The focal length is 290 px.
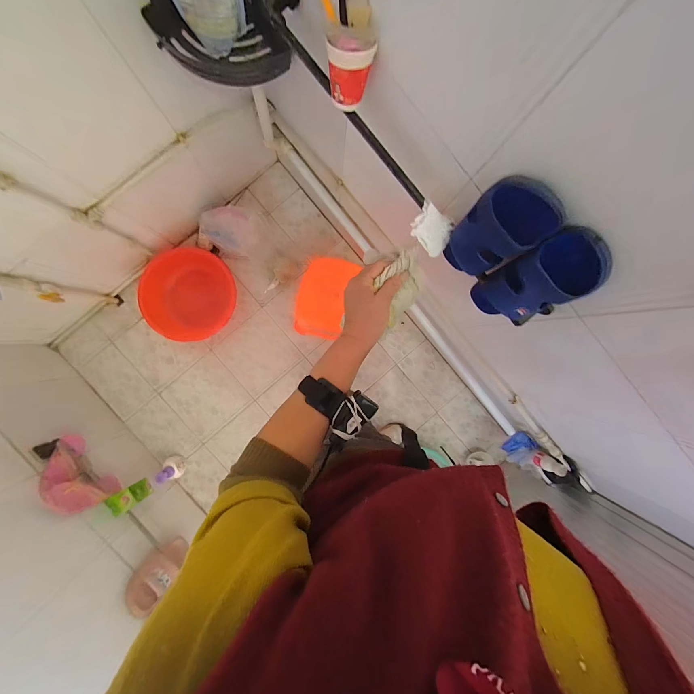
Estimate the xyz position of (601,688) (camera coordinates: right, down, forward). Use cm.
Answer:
(15.0, 20.0, 17.2)

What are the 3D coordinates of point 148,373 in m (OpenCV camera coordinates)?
(-0.812, 0.108, 1.200)

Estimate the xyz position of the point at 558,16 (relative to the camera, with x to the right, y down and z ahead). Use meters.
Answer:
(0.206, -0.322, 0.286)

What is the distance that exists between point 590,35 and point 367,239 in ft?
2.550

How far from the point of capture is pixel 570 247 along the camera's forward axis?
398 millimetres

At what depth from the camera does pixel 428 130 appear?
54.0 cm

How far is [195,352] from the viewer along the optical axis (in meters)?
1.241

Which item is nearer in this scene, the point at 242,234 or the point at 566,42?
the point at 566,42

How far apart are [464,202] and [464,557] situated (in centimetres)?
53.9

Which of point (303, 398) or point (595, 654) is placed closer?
point (595, 654)

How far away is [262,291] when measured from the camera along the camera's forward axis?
1.309 meters

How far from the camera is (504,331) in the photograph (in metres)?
1.076

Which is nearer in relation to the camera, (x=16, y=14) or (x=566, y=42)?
(x=566, y=42)

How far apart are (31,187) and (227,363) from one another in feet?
2.489

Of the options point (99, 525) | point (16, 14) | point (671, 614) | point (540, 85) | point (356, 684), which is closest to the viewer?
point (356, 684)

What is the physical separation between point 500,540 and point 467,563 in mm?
40

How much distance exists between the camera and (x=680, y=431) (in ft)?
1.669

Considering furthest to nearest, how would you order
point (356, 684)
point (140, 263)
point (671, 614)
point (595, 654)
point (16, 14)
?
point (140, 263) > point (671, 614) > point (16, 14) > point (595, 654) > point (356, 684)

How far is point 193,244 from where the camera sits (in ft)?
3.989

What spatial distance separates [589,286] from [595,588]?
36.3cm

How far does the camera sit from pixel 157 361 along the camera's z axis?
47.56 inches

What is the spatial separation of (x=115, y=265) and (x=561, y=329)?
1.484 m

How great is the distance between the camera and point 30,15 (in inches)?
20.50
